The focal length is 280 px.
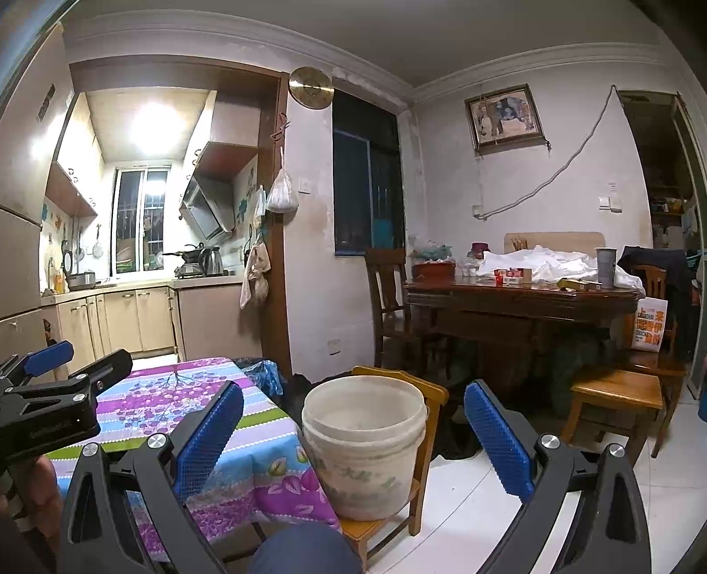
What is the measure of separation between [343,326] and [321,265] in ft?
1.39

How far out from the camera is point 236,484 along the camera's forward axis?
354 millimetres

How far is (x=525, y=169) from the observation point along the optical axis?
1.60m

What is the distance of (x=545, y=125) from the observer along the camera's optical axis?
138.9 centimetres

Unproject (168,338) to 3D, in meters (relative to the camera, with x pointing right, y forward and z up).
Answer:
(-2.058, 2.536, -0.535)

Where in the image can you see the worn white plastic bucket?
(364,442)

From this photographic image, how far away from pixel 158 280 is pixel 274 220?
201.9 cm

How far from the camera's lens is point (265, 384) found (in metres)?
1.26

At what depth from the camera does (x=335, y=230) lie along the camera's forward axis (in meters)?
1.78

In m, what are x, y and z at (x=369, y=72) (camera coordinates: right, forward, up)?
(0.126, 1.832, 1.837)

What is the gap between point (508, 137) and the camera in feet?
5.36

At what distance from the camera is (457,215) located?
6.924ft

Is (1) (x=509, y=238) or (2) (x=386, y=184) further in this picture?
(2) (x=386, y=184)

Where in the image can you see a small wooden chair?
(427, 393)

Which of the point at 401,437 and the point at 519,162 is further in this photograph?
the point at 519,162

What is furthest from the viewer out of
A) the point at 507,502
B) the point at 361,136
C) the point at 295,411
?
the point at 361,136

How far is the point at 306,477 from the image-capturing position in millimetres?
413

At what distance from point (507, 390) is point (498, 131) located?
1.85 metres

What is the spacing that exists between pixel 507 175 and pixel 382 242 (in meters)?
1.14
